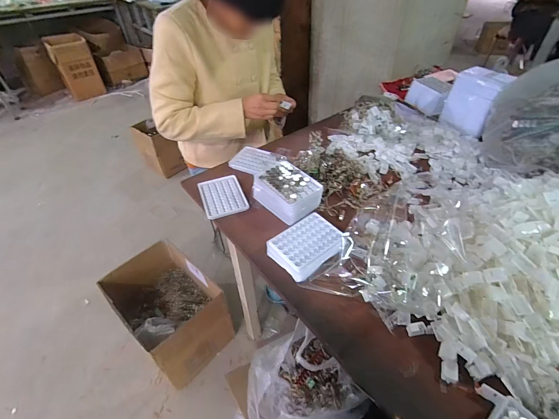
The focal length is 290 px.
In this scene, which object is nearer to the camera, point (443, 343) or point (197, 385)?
point (443, 343)

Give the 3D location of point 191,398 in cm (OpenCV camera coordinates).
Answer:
(-30.8, 66.0, 102.2)

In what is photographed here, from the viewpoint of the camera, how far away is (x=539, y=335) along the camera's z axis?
0.390 meters

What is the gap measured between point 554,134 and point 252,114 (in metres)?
0.703

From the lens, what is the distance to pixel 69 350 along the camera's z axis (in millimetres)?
1148

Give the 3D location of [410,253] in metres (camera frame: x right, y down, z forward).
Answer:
(0.235, 0.079, 0.525)

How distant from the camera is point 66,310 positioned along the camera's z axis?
1.308m

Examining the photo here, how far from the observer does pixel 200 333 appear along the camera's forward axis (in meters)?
0.994

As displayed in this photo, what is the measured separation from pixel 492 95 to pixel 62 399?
1663 millimetres

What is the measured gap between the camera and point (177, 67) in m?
0.813

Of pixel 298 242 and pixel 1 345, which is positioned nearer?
pixel 298 242

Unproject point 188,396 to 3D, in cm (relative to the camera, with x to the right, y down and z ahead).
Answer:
(-31.8, 65.5, 102.7)

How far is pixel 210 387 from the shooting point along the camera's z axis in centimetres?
102.7

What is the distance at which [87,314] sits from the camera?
1.289 meters

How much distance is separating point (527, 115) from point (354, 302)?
0.541 meters

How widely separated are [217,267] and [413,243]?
1.068 metres

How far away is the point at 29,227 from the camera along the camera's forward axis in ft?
5.744

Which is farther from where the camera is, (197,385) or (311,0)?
(311,0)

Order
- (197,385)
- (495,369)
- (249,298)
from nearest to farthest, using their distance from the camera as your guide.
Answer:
(495,369)
(249,298)
(197,385)

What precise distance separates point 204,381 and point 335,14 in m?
1.471

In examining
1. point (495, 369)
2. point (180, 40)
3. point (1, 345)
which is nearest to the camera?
point (495, 369)

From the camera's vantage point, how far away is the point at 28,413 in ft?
3.255

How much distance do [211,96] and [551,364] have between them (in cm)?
93.7
